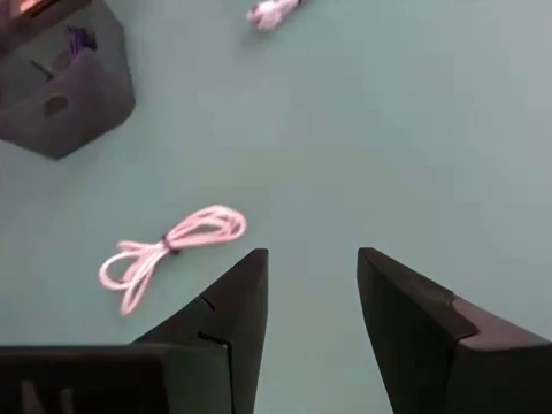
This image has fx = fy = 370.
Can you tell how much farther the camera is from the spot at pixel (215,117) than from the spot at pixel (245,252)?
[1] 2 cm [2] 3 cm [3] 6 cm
[3] 6 cm

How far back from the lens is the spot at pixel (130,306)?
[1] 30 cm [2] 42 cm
[1] 30 cm

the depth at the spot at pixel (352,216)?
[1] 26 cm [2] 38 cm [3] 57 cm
[1] 26 cm

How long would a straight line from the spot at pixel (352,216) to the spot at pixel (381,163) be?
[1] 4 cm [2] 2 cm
[1] 4 cm

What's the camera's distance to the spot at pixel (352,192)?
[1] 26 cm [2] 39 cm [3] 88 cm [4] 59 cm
[1] 26 cm

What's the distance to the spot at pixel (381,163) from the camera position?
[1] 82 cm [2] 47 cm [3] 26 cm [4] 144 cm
[3] 26 cm

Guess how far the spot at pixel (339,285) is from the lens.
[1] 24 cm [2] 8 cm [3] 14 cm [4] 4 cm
[1] 24 cm

